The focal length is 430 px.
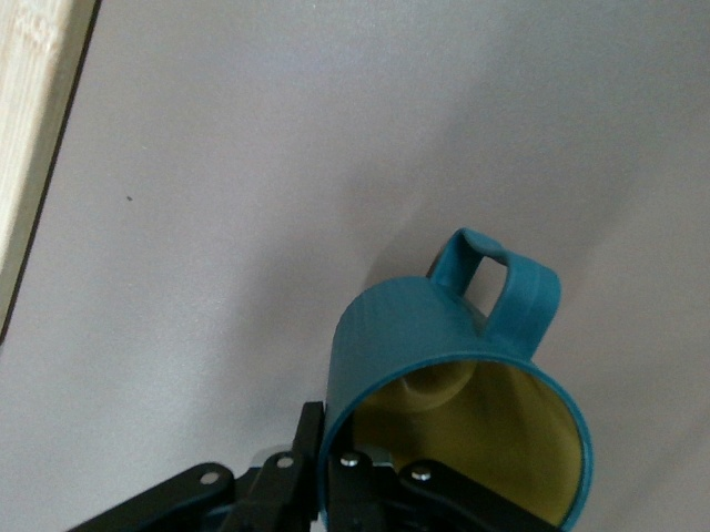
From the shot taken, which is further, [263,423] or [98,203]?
[263,423]

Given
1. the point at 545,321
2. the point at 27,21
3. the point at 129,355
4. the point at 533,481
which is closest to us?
the point at 545,321

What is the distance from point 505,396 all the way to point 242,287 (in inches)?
5.50

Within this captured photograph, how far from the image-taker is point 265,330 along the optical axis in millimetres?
235

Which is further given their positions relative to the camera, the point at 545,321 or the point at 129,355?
the point at 129,355

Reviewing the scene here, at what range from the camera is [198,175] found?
0.695 ft

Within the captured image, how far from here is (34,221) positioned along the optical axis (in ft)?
0.734

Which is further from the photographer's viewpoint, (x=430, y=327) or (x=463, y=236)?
(x=463, y=236)

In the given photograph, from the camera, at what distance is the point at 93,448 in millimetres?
266

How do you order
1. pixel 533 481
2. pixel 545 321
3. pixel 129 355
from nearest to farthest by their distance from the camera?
pixel 545 321
pixel 533 481
pixel 129 355

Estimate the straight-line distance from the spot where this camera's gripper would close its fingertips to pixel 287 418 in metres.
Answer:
0.097

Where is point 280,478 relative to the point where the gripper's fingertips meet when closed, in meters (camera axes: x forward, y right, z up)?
(-0.054, -0.009, 0.006)

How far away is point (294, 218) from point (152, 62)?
0.097 metres

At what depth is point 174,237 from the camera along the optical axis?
0.222m

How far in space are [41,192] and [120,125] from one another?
5.6 cm

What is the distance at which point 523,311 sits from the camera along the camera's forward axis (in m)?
0.124

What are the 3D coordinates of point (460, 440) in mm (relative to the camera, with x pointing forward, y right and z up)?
(189, 46, -77)

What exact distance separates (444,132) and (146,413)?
0.232 meters

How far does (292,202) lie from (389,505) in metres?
0.147

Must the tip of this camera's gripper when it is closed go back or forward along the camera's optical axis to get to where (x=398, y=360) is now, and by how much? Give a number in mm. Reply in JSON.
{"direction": "back", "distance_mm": 44}

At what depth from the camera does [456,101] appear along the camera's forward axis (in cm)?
19.8

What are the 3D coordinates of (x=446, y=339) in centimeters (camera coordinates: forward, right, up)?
(12.6, 2.6, -2.1)

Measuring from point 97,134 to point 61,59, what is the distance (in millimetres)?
34

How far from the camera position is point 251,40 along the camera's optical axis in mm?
193

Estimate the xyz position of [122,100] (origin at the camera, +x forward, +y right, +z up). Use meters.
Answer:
(0.203, -0.112, 0.080)

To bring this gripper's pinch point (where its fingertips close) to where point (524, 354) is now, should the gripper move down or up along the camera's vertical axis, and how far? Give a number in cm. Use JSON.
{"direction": "up", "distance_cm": 3.4}

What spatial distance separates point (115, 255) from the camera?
227 mm
